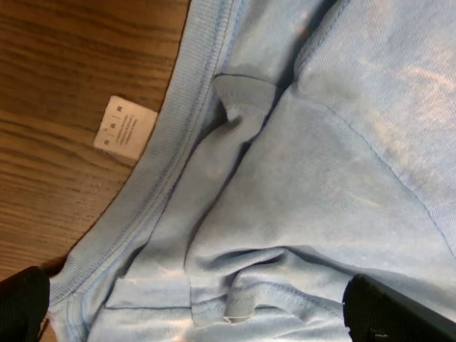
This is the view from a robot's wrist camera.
If the gripper is at the image centre, which way, left or right, must it move in the image to get away from the cloth at (x=314, y=178)?
[A] left
[B] right
Answer: [A]
To get the cloth at (x=314, y=178) centred in the shot as soon as possible, should the camera turn right or left?
[A] right
[B] left
Answer: [A]
